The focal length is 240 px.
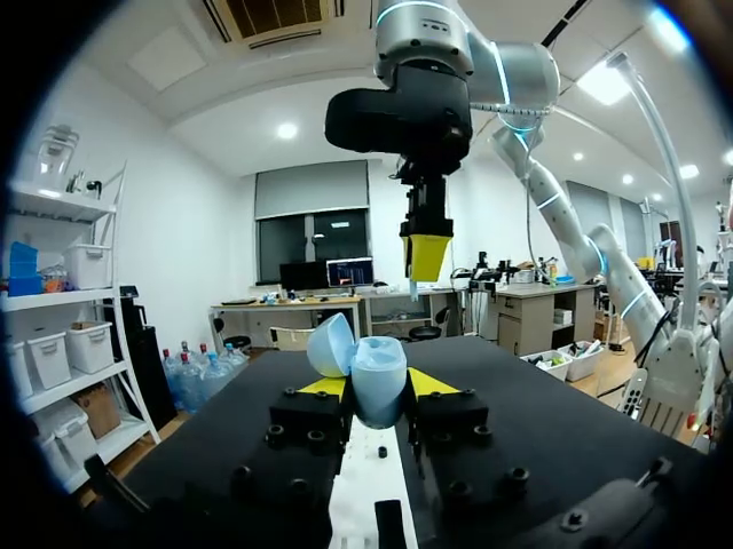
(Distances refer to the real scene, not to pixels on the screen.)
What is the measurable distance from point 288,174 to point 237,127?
4.178 feet

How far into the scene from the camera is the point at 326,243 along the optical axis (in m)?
3.067

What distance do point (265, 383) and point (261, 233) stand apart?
9.952 feet

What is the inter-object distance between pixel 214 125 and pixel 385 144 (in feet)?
7.945

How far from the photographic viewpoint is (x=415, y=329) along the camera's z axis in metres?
2.210

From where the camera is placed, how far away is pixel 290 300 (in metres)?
2.366

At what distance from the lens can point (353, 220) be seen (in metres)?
3.074

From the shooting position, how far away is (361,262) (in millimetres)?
2733

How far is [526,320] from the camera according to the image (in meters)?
1.566

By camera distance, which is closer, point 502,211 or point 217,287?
point 217,287

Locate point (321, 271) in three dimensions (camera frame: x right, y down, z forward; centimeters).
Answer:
(-65.1, -8.8, 273.2)

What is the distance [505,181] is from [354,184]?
2.090 meters

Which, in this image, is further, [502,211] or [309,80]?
[502,211]

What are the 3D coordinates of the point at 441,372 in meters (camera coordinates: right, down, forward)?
(0.137, 0.200, 0.479)

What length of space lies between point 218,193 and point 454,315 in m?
3.233

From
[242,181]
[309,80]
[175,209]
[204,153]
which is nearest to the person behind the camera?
[309,80]

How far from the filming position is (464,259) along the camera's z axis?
3.025 meters

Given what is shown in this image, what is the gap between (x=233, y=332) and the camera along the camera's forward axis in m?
2.675

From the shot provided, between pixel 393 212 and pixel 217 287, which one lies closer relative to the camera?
pixel 217 287

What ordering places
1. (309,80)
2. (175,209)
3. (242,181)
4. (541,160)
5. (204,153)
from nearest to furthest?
1. (309,80)
2. (175,209)
3. (204,153)
4. (541,160)
5. (242,181)

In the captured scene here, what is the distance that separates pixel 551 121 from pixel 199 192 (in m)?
3.809

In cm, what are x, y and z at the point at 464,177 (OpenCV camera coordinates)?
(121.5, -142.5, 302.2)

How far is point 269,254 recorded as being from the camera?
3.027 metres
